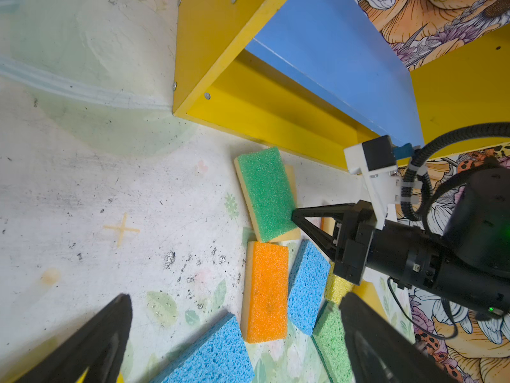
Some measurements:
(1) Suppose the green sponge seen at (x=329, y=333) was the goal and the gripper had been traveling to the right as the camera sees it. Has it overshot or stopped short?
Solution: stopped short
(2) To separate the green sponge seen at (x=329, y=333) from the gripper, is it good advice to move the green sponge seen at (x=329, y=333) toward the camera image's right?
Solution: yes
